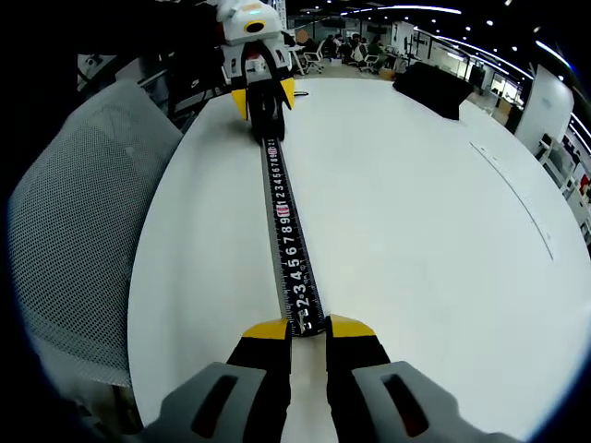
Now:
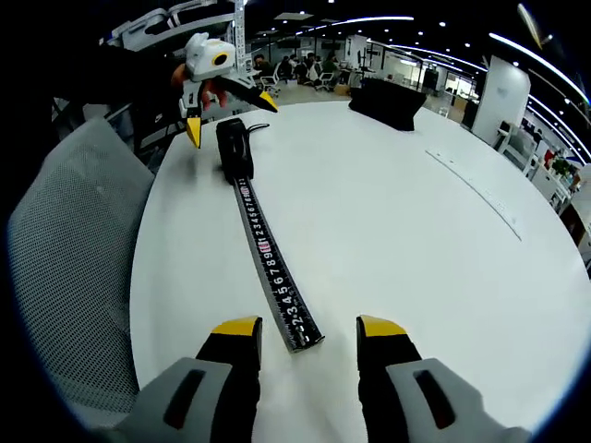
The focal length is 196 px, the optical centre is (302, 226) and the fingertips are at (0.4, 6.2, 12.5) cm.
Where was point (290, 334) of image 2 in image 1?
[291, 317]
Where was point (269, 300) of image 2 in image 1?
[276, 271]
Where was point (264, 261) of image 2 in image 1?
[279, 227]
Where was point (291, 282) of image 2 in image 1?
[305, 256]
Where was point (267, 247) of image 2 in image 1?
[285, 212]
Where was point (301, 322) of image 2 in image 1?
[307, 305]
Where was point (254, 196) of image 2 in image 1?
[281, 156]
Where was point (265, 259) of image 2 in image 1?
[280, 225]
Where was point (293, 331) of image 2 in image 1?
[294, 314]
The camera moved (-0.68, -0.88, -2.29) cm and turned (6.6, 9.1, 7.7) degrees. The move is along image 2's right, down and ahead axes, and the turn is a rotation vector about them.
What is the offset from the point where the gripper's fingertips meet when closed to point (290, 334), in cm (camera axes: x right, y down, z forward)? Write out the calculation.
In image 1: (291, 317)
Lens distortion: too large to triangulate
Depth ≈ 13.1 cm
Right of the camera ≈ -0.9 cm
Down from the camera ≈ 8.1 cm
Offset = (right, down, depth) - fingertips = (-0.9, 8.1, 13.1) - (0.4, 6.2, 12.5) = (-1.3, 1.9, 0.6) cm
Is that point where the fingertips would close? no
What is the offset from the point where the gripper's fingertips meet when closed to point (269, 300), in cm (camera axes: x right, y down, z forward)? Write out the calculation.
In image 1: (276, 271)
Lens distortion: too large to triangulate
Depth ≈ 16.0 cm
Right of the camera ≈ -2.9 cm
Down from the camera ≈ 6.4 cm
Offset = (right, down, depth) - fingertips = (-2.9, 6.4, 16.0) - (0.4, 6.2, 12.5) = (-3.3, 0.2, 3.5) cm
Is that point where the fingertips would close? no
